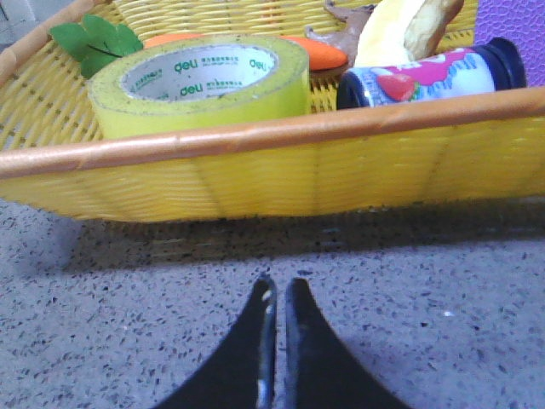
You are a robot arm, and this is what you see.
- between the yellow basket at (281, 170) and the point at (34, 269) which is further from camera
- the point at (34, 269)
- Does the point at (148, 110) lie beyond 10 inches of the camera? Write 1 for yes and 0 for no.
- 0
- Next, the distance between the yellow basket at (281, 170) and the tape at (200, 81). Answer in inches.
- 5.1 inches
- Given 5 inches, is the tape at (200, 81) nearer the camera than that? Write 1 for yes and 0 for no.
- 0
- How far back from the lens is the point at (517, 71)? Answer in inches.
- 7.5 inches
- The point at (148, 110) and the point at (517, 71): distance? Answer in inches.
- 6.5 inches
